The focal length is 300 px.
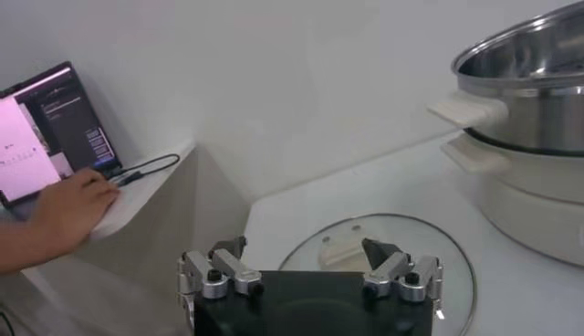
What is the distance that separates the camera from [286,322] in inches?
4.95

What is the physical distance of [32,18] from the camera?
1.974 ft

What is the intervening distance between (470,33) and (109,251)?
40.50 inches

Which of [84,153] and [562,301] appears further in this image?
[84,153]

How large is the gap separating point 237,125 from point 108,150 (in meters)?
0.289

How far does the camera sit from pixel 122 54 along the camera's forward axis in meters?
0.625

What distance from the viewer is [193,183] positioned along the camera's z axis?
0.743 meters

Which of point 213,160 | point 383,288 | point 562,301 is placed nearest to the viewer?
point 383,288

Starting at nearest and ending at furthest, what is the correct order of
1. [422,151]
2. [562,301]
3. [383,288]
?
[383,288] → [562,301] → [422,151]

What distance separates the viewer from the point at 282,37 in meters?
0.606

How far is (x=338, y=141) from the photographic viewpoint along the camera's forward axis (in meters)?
0.696

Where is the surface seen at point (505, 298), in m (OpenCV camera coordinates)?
(0.232, 0.140, 0.323)

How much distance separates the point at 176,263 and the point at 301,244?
488mm

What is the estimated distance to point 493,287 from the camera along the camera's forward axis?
1.110ft

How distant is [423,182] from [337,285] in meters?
0.458

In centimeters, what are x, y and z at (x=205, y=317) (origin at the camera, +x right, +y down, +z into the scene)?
(-3.9, 6.5, 13.2)

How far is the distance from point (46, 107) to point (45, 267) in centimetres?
50.7

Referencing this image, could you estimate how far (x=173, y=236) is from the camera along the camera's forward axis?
2.648 ft

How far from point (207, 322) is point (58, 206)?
38.9 centimetres

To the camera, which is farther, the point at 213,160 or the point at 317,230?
the point at 213,160

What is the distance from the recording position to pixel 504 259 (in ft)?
1.186

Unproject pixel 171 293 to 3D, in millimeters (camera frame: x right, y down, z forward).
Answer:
(-366, 370, 892)

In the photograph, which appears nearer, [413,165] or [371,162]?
[413,165]
